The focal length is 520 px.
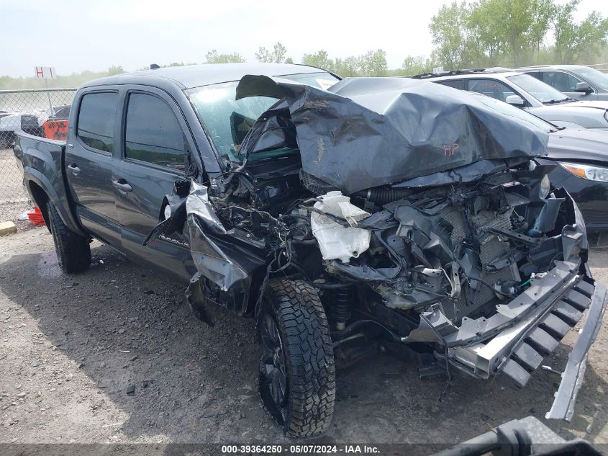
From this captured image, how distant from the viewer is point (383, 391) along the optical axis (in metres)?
3.23

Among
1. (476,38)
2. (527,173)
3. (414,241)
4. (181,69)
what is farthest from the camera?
(476,38)

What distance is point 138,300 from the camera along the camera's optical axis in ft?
16.0

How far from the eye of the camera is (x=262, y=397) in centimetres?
307

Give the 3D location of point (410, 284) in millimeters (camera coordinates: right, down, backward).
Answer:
(542, 289, -2656)

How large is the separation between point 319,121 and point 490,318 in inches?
56.3

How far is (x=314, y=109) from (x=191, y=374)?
1.98 meters

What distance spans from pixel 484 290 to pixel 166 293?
3040 millimetres

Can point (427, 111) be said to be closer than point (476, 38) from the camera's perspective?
Yes

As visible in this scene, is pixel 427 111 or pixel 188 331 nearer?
pixel 427 111

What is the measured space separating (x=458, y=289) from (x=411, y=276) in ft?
0.83

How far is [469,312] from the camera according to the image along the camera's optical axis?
9.60 ft

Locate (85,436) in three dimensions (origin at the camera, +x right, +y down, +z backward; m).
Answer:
(-1.29, 1.23, -3.09)

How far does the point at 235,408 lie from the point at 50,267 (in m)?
3.82

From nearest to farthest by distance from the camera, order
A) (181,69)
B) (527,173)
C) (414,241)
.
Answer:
(414,241), (527,173), (181,69)

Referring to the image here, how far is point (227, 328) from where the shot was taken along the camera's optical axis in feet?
13.6

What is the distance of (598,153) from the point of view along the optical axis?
5059 millimetres

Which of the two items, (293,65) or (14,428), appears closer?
(14,428)

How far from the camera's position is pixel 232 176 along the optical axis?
3.19 meters

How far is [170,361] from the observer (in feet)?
12.4

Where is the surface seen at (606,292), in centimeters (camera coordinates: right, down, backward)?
(189, 40, -325)

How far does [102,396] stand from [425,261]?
7.57 feet

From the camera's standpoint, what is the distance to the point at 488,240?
10.1ft
